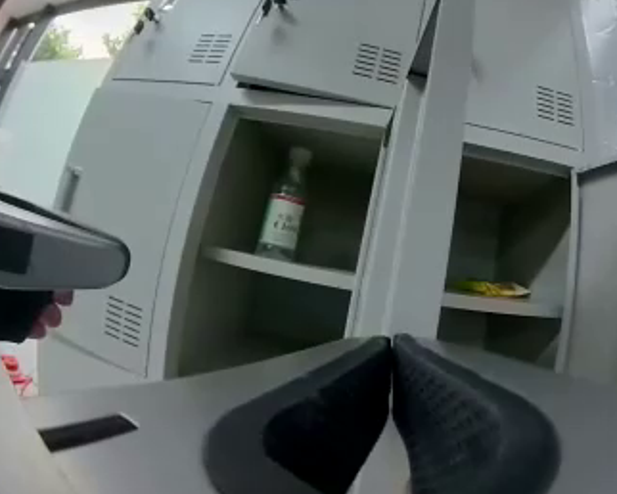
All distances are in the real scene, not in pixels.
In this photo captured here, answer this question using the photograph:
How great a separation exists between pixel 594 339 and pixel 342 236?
560 millimetres

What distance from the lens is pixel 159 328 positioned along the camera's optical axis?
1.379ft

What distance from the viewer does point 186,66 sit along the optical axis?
17.63 inches

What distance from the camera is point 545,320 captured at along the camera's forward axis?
0.402 meters

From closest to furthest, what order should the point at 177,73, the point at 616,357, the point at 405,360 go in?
the point at 405,360 → the point at 616,357 → the point at 177,73

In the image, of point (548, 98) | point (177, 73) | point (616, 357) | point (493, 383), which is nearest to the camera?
point (493, 383)

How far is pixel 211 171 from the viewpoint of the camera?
43.1 centimetres

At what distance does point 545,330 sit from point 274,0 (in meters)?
0.711

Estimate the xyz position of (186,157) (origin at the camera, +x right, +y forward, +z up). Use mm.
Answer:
(-186, 427, 126)

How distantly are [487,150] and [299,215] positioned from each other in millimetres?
328

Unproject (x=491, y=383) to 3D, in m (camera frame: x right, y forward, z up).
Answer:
(0.046, 0.067, -0.039)

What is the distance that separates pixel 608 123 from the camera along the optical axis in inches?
11.98

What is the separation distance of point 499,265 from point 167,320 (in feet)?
2.384

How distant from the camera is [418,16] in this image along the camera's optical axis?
1.197 ft

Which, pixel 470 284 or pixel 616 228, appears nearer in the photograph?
pixel 616 228

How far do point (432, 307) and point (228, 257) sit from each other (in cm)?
37.4

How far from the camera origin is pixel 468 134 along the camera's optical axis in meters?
0.339

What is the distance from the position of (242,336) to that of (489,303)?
0.535 m

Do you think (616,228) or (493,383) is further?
(616,228)

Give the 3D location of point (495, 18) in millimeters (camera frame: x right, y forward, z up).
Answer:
(307, 337, 397)

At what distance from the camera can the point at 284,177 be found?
0.527 m

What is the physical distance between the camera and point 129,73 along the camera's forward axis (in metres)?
0.476

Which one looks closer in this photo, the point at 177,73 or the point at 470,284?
the point at 177,73
